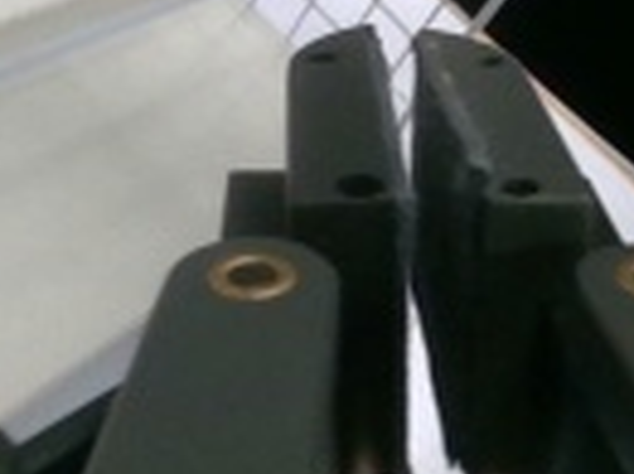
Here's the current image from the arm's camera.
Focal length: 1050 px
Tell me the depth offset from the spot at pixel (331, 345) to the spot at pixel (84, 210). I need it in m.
My estimate is 0.313 m.
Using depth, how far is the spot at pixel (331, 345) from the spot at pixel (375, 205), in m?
It's about 0.017 m.
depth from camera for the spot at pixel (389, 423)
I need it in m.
Maybe 0.087 m.
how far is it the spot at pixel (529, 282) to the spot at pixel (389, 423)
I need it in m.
0.016 m or so.
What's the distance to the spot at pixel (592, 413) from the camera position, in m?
The camera is 0.079 m from the spot at pixel (592, 413).
